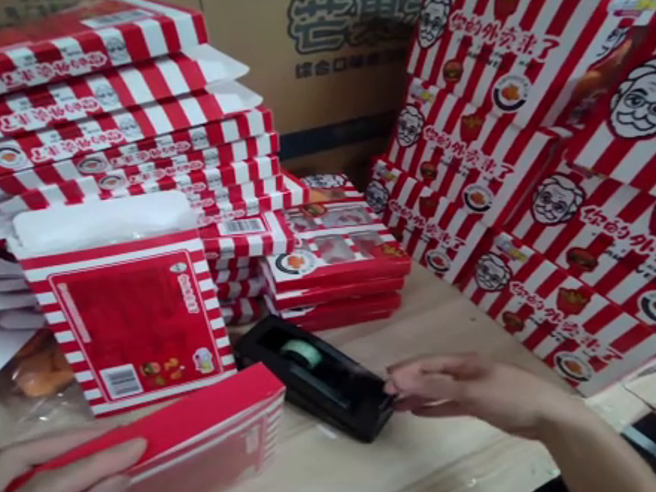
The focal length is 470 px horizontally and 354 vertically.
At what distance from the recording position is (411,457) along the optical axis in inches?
15.54

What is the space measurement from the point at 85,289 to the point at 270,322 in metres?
0.17

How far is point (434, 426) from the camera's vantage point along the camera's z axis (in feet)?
1.38

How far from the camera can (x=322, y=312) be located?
18.90 inches

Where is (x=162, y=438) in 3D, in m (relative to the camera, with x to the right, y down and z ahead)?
(-0.076, 0.117, 0.208)

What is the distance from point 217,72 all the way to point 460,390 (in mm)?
336

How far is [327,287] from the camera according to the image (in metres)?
0.43

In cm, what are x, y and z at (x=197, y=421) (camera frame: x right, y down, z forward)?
(-6.3, 11.1, 21.8)

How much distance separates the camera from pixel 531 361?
508 millimetres

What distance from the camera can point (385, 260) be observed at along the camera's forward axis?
437 mm

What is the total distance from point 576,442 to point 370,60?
0.52 m

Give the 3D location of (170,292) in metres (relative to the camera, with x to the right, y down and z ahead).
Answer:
(-0.128, 0.050, 0.370)

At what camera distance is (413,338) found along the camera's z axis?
0.49m

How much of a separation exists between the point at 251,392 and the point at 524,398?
0.18 m

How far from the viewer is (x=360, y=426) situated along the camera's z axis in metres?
0.39

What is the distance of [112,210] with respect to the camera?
13.98 inches
